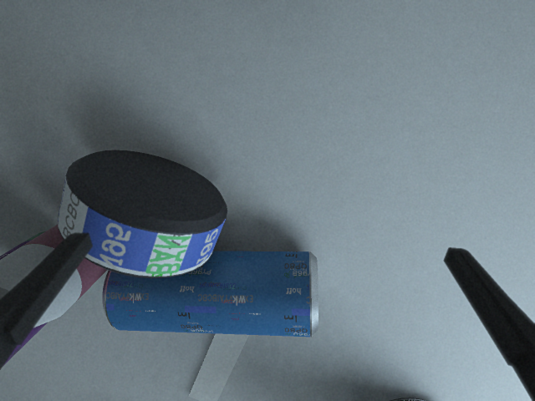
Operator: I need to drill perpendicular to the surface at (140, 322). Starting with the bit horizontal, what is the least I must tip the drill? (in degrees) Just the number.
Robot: 76
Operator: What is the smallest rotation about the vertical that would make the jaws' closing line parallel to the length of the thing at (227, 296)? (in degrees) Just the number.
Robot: 5
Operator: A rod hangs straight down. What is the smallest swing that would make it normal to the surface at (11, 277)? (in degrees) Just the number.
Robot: 68
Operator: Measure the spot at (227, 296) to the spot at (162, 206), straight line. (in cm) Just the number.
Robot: 6.9
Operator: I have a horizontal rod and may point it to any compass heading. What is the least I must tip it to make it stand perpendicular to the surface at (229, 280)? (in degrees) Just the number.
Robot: 40
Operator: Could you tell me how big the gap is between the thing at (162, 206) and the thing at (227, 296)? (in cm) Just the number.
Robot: 0.9
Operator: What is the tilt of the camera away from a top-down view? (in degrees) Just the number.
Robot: 22
